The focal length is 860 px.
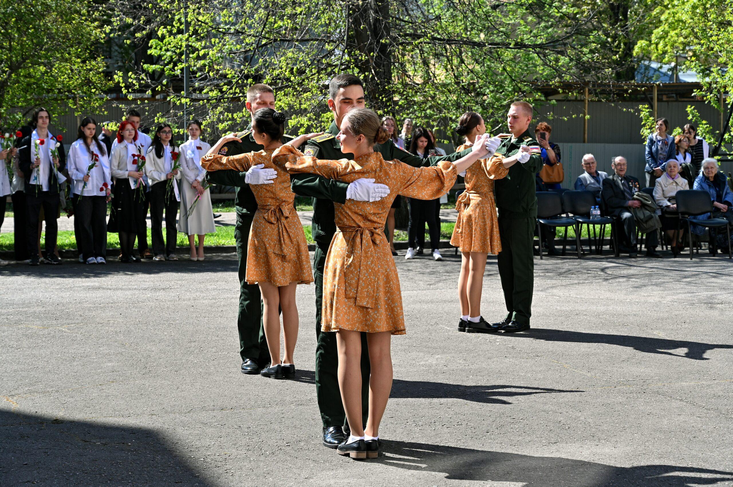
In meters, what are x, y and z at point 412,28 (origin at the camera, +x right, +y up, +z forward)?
(0.86, 4.05, 16.27)

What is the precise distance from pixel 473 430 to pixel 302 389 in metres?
1.40

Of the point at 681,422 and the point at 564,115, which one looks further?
the point at 564,115

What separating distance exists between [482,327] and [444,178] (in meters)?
3.59

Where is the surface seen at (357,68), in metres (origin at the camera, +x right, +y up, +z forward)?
(-0.16, 3.15, 15.55)

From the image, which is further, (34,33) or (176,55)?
(34,33)

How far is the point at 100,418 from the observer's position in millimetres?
5160

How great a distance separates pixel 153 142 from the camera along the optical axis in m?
13.2

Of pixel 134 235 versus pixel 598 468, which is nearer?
pixel 598 468

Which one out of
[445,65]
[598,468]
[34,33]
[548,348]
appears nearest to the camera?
[598,468]

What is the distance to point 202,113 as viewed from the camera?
17156 millimetres

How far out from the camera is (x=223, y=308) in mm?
9008

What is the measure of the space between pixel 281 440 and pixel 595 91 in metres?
15.0

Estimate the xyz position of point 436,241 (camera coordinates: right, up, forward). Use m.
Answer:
(1.13, 0.03, 14.02)

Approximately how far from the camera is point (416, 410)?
541cm

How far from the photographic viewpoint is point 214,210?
2439 cm

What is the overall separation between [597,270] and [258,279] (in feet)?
24.2

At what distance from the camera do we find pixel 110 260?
13297 mm

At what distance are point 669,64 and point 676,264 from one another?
2403 cm

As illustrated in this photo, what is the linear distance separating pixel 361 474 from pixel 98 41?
29.8 metres

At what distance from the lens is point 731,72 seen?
18.8 meters

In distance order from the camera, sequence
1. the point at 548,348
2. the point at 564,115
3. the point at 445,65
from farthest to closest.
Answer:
the point at 564,115 > the point at 445,65 > the point at 548,348

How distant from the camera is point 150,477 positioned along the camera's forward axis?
165 inches
